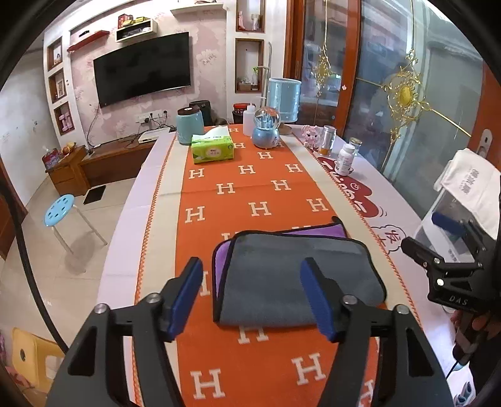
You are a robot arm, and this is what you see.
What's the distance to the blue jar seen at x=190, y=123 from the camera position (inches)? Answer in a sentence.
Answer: In camera coordinates, the blue jar seen at x=190, y=123 has a depth of 25.3 in.
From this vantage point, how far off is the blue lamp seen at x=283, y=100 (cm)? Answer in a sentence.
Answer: The blue lamp seen at x=283, y=100 is at a depth of 67.8 cm.
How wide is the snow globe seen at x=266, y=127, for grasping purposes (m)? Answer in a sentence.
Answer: The breadth of the snow globe seen at x=266, y=127 is about 0.089 m.
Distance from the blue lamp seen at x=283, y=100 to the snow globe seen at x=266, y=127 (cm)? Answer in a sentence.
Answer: The segment joining the snow globe seen at x=266, y=127 and the blue lamp seen at x=283, y=100 has a length of 17.0 cm.
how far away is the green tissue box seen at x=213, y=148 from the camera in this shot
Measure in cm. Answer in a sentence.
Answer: The range from the camera to the green tissue box seen at x=213, y=148 is 57.3 cm.
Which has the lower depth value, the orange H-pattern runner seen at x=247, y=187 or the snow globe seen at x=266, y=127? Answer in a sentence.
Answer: Checking the orange H-pattern runner seen at x=247, y=187 against the snow globe seen at x=266, y=127, the one with less depth is the orange H-pattern runner.
